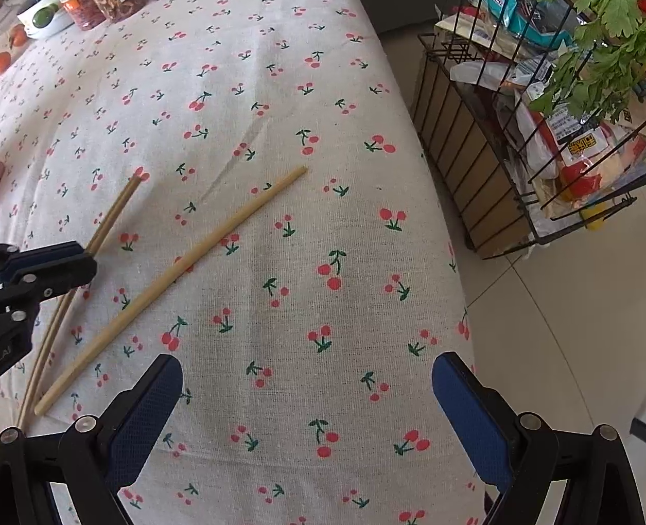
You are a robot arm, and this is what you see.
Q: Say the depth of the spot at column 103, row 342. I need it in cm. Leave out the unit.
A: 14.4
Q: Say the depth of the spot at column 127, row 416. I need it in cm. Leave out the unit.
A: 6.7
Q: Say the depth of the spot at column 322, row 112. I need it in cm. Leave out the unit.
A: 17.7
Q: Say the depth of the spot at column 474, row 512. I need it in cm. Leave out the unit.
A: 11.6
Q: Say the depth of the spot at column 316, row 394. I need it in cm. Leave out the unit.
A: 13.5
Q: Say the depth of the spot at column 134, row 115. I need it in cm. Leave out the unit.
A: 18.9
